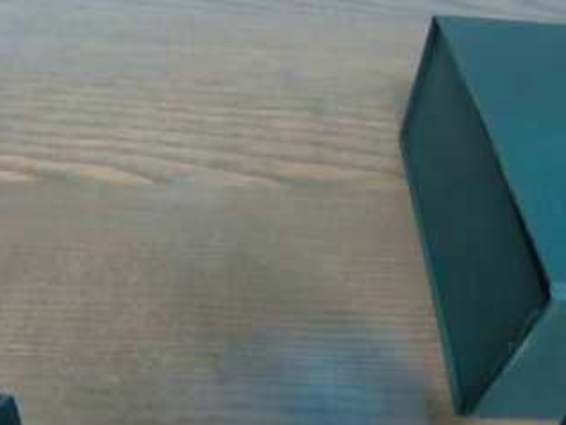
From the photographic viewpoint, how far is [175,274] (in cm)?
27.2

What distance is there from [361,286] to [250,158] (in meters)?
0.104

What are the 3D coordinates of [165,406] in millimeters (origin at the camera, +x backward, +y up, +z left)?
(-227, -76, 46)

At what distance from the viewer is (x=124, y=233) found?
0.287 m

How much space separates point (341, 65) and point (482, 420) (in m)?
0.260

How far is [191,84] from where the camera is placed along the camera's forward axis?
0.377m

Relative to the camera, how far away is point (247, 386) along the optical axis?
0.775 ft

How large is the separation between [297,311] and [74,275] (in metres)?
0.104

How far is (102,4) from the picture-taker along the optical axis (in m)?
0.441

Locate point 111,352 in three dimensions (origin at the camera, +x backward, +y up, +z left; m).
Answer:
(-0.242, -0.059, 0.072)

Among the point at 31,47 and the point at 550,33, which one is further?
the point at 31,47

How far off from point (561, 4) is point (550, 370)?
0.418 metres

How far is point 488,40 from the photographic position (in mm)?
275

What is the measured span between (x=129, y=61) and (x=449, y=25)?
0.213 m

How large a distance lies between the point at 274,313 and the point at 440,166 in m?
0.105

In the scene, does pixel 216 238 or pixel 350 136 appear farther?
pixel 350 136

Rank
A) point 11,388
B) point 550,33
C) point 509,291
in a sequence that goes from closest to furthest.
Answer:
point 509,291
point 11,388
point 550,33

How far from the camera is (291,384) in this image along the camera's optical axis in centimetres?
23.8

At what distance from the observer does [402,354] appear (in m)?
0.252

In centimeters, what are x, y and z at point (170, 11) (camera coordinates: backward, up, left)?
(-44.1, 15.2, 8.5)

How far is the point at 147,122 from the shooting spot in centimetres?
34.7

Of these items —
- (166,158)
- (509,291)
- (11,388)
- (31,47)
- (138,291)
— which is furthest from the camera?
(31,47)

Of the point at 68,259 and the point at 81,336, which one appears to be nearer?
the point at 81,336
